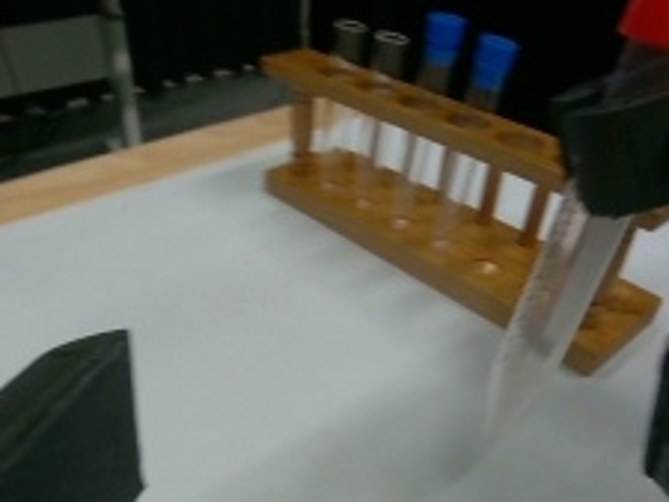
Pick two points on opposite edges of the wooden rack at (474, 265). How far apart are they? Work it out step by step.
True size ≈ 8.8 cm
Edges: (367, 246), (425, 93)
Size in the image = √((425 − 367)² + (246 − 93)²) = 164 px
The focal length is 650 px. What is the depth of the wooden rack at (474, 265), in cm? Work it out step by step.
Depth = focal length × true size ÷ size in the image = 650 × 8.8 ÷ 164 = 34.9 cm
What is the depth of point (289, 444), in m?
0.26
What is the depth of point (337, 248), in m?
0.38
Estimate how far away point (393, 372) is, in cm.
29.7
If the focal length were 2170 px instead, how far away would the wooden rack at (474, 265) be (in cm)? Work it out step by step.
Depth = focal length × true size ÷ size in the image = 2170 × 8.8 ÷ 164 = 116.4 cm
